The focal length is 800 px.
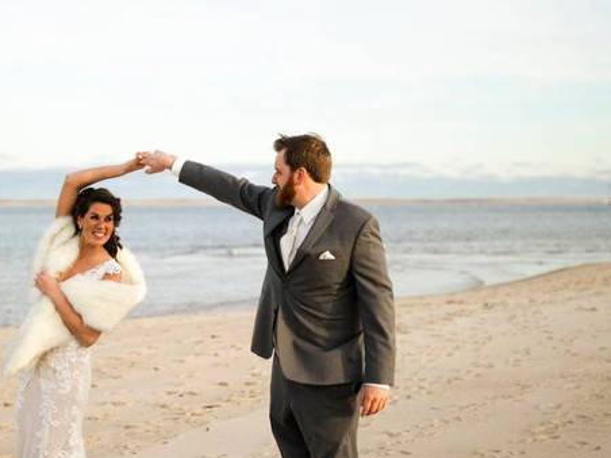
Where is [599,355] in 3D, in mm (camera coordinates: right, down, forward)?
(3977, 1749, 11526)

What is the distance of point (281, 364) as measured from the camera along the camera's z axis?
407 centimetres

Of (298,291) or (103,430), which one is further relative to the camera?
(103,430)

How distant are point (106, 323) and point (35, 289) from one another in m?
0.47

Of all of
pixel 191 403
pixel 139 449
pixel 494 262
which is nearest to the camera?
pixel 139 449

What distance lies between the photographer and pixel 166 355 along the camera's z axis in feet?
39.9

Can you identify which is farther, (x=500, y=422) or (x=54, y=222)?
(x=500, y=422)

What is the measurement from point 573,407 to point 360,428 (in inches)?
92.9

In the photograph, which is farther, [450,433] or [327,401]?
[450,433]

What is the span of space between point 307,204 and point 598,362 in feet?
26.7

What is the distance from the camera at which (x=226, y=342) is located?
43.9ft

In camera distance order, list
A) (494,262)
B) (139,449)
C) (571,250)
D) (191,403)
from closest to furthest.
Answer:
1. (139,449)
2. (191,403)
3. (494,262)
4. (571,250)

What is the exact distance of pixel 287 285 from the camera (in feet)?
13.6

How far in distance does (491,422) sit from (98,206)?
5175 millimetres

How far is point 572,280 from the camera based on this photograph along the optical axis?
24.1m

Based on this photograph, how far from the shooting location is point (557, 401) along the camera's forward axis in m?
8.92

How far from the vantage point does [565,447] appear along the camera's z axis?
7217mm

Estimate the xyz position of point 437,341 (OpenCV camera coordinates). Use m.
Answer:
(2.06, 1.80, 13.09)

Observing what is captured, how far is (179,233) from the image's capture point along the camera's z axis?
73.0 meters

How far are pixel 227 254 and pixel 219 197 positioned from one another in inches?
1527

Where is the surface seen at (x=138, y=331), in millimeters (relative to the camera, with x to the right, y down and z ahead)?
(-3267, 2012, 15324)

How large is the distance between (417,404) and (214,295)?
15774mm

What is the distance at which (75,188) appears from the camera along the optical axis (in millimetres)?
4406
